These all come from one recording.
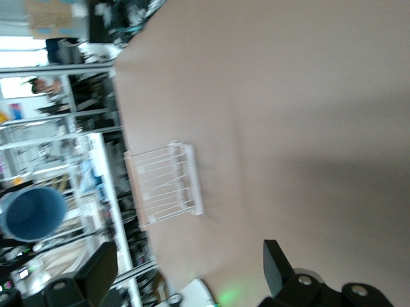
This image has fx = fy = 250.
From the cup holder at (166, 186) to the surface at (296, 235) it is 60 cm.
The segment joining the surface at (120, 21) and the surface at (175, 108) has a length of 46 cm.
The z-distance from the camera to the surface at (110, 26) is 101 cm.
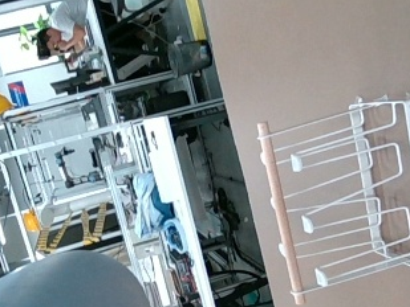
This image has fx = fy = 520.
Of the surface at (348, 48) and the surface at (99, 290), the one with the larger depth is the surface at (348, 48).
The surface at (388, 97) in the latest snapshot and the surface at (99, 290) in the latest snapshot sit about 61 cm from each other.
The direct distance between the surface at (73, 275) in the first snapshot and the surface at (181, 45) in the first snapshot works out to 66 cm.
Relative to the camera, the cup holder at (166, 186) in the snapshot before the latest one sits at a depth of 98 cm.
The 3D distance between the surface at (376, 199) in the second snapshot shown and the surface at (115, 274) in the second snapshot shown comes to 65 cm.
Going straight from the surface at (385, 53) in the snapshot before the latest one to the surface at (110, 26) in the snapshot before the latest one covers 103 cm.
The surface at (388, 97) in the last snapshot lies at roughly 69 cm from the camera.
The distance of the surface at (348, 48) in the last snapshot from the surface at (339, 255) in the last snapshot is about 35 cm.
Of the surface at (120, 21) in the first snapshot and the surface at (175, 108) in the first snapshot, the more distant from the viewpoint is the surface at (120, 21) in the first snapshot.
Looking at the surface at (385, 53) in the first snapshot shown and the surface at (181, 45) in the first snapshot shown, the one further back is the surface at (181, 45) in the first snapshot shown.
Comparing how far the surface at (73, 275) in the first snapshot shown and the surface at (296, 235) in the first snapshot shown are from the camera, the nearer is the surface at (73, 275) in the first snapshot shown.
